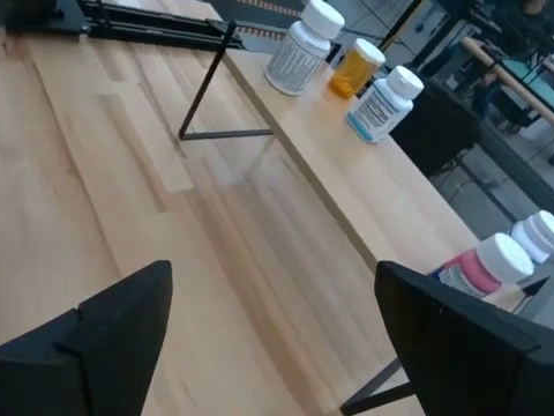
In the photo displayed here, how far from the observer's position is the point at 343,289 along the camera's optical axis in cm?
51.5

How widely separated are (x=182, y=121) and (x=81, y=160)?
0.581ft

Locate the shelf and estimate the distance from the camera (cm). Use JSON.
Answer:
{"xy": [361, 184], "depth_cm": 40.7}

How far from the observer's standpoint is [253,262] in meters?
0.459

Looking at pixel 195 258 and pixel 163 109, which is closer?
pixel 195 258

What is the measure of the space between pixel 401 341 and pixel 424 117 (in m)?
2.423

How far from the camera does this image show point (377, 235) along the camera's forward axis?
0.364 meters

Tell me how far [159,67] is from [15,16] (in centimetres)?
20.8

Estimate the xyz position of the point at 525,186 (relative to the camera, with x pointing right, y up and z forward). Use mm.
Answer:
(1425, 122, 2279)

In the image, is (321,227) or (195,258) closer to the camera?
(195,258)

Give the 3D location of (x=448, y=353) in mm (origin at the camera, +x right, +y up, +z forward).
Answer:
(35, -29, 79)

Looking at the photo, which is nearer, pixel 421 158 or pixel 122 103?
pixel 122 103

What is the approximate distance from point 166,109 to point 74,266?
293 millimetres

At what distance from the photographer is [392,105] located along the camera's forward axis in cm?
43.7

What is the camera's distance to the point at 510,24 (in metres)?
2.692

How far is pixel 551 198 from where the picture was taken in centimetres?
220.7

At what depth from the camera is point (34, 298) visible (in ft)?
0.997

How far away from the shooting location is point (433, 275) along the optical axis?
1.136ft
